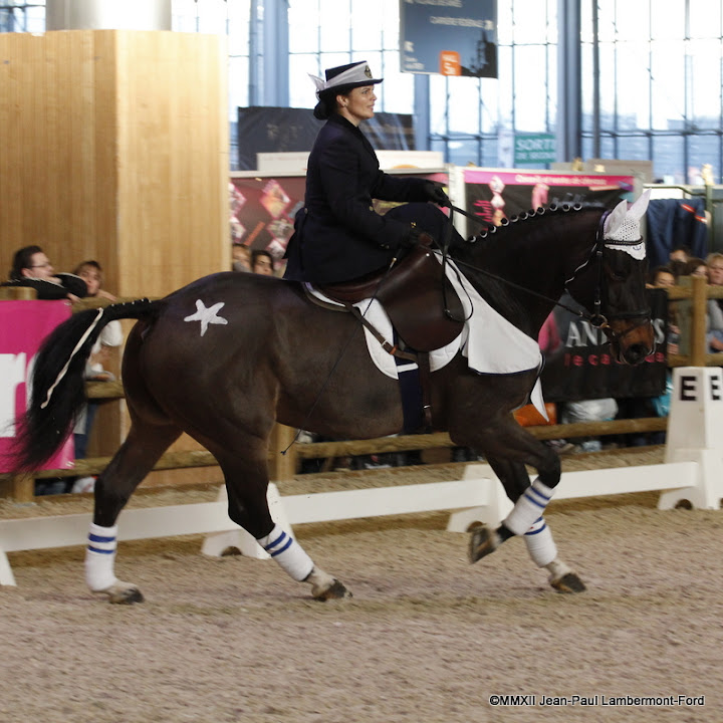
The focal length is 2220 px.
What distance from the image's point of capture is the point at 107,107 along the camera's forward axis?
51.3 feet

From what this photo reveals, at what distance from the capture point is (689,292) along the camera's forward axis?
17.3m

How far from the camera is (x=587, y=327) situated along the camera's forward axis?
58.9 ft

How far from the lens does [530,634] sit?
337 inches

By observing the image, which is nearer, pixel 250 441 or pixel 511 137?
pixel 250 441

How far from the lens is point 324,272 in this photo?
9.60m

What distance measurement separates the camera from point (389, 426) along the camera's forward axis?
31.8 ft

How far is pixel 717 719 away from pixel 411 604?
10.4 ft

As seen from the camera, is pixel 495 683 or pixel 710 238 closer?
pixel 495 683

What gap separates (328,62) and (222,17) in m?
3.18

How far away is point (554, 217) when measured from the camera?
9930 millimetres

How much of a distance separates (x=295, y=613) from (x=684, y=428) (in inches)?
243

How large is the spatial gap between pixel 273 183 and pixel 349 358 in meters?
12.4

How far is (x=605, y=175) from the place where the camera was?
876 inches

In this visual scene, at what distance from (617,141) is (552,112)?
181 centimetres

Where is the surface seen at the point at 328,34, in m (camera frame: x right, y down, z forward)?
(-0.82, -8.17, 55.53)

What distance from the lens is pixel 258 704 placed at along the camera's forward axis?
686 centimetres

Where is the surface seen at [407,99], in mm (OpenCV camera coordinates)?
(1111, -6362, 54031)

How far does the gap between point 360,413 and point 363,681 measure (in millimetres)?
2415

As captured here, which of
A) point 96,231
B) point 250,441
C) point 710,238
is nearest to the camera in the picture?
point 250,441

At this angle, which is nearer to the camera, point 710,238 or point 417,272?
point 417,272

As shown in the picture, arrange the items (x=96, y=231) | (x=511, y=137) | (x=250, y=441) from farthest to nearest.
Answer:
(x=511, y=137)
(x=96, y=231)
(x=250, y=441)

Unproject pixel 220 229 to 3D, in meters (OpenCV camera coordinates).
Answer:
(-1.04, -0.97, 16.39)
